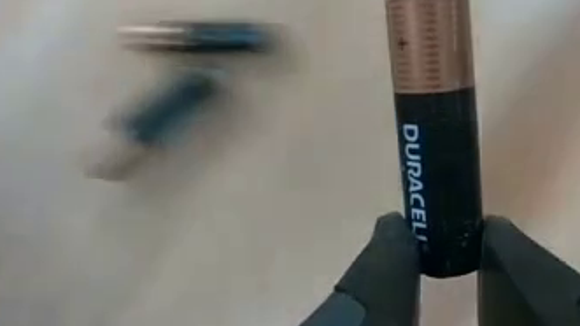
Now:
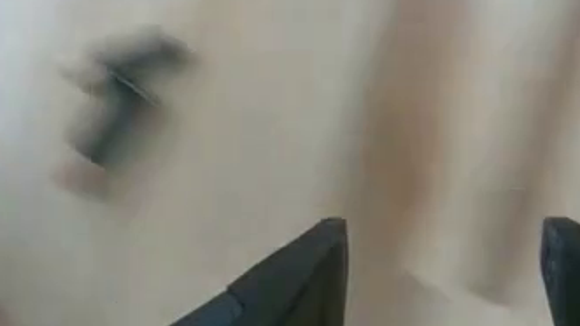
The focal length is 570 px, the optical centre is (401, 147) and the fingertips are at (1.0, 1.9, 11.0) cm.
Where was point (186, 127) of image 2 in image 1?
[258, 119]
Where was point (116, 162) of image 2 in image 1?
[171, 139]
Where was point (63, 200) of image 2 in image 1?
[91, 185]
